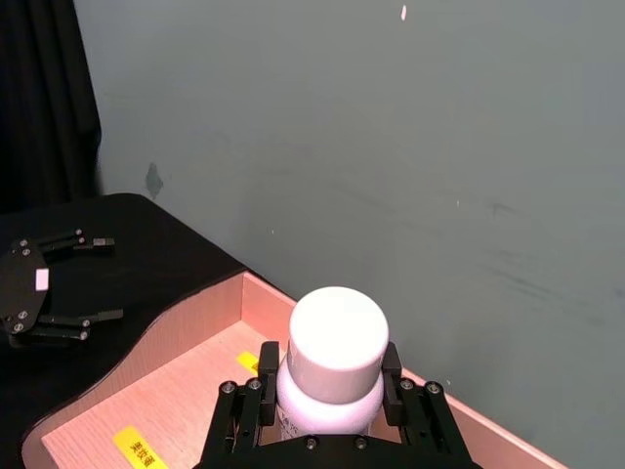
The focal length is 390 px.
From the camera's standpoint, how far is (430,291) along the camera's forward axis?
40.5 cm

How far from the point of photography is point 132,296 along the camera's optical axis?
20.08 inches

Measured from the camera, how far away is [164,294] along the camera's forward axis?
521mm

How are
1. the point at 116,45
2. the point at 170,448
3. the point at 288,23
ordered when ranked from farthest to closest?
the point at 116,45 → the point at 288,23 → the point at 170,448

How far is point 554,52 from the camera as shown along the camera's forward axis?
279mm

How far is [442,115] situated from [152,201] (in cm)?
61.4

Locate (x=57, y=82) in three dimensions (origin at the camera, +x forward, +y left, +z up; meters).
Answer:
(0.775, 0.515, 0.310)

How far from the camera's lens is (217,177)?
60.4cm

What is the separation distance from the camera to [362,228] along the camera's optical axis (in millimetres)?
441

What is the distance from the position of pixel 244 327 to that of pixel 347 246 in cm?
16.7

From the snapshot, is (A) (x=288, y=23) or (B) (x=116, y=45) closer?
(A) (x=288, y=23)

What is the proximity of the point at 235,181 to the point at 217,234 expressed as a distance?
117mm

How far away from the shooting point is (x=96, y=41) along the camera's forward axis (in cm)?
74.8

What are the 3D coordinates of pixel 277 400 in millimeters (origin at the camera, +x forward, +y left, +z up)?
(140, 12, -61)

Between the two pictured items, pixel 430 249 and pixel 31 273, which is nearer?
pixel 31 273

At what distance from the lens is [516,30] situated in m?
0.291

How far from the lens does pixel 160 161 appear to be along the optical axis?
711 millimetres

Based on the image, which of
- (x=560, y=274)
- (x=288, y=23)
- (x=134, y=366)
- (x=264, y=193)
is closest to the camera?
(x=134, y=366)

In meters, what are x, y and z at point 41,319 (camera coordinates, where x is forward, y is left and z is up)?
(0.286, 0.201, -0.063)

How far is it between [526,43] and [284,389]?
1.000 feet

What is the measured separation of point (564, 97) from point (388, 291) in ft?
0.825

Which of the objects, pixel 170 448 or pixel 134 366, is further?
pixel 134 366

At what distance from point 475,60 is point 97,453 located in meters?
0.398
